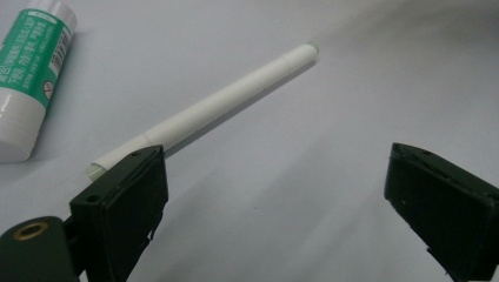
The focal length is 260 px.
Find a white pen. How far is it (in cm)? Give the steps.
Position in the image: (206, 108)
Endpoints: (198, 102), (209, 122)
Apparent size = √((209 − 198)² + (122 − 102)²) = 23 px
True size ≈ 1.2 cm
Distance from the camera = focal length × true size ÷ apparent size = 260 × 1.2 ÷ 23 = 13.6 cm
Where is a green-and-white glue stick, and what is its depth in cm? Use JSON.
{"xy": [32, 71], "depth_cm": 12.3}
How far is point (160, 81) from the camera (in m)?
0.15
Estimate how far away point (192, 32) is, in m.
0.18
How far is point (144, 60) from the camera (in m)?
0.16
